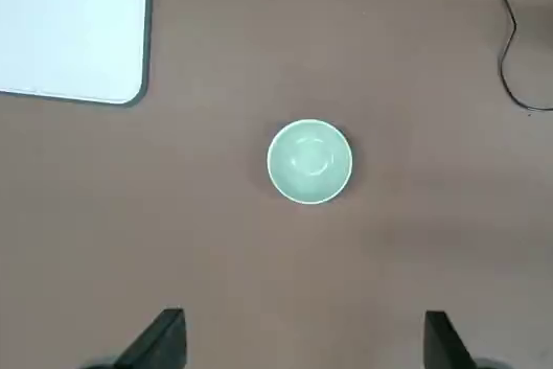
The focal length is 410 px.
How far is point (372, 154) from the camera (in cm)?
63.0
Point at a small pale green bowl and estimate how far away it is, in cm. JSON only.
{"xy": [309, 156], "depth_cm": 62.0}
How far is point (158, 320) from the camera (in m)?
0.129
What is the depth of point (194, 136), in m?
0.629
